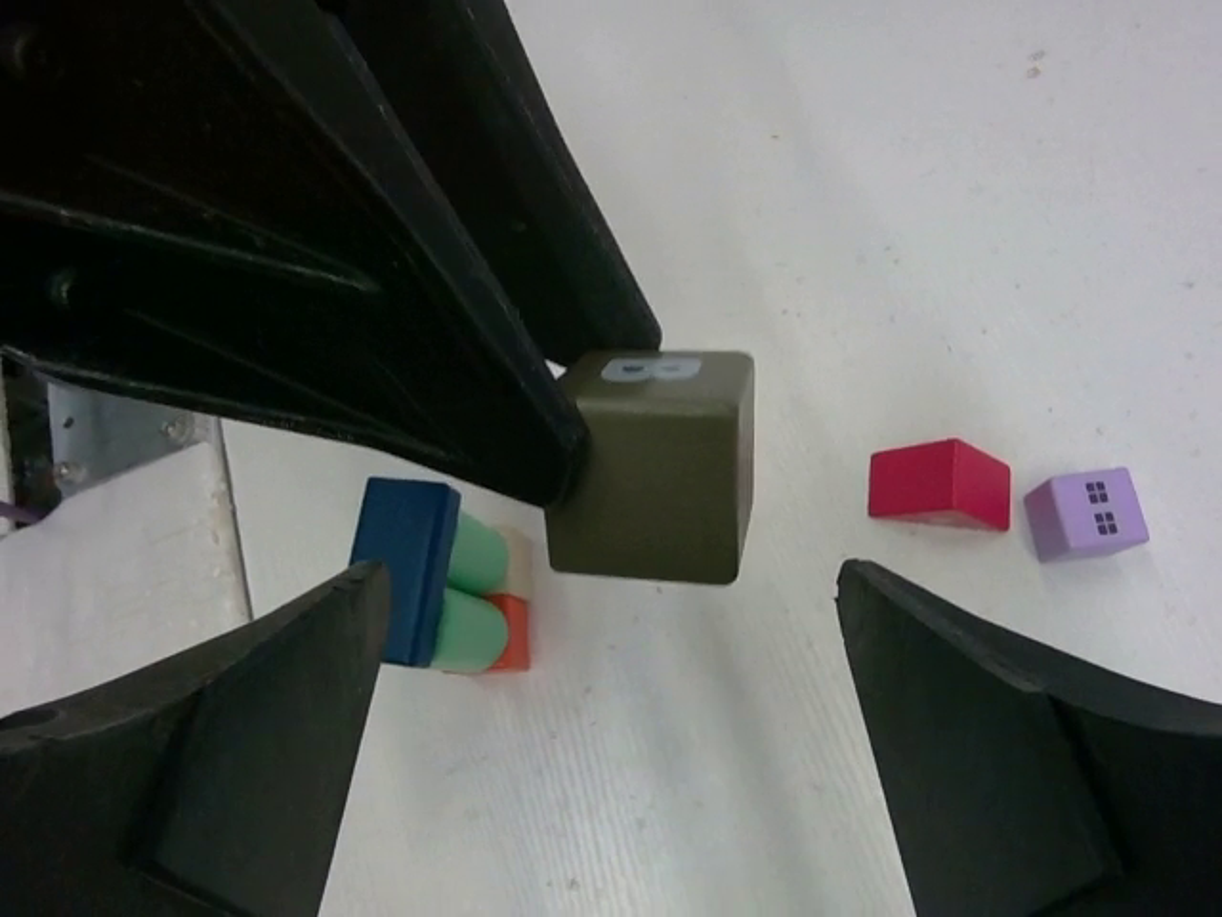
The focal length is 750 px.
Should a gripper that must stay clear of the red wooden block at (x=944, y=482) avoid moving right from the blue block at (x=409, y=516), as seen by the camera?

Yes.

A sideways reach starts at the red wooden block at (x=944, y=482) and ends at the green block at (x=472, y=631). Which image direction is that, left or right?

Left.

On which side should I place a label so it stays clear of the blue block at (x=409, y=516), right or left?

Right.

